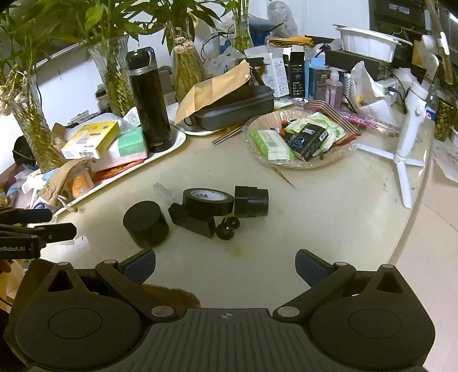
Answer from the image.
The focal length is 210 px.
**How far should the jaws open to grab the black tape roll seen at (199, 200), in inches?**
Maybe 2.7 in.

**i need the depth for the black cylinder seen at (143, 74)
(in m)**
0.351 m, roughly.

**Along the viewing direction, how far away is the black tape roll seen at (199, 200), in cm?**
Maybe 27.9 cm.

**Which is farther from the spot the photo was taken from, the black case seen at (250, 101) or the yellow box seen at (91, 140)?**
The black case sits farther back.

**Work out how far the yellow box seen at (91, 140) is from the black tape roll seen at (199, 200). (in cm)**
Somewhere around 29.0 cm.

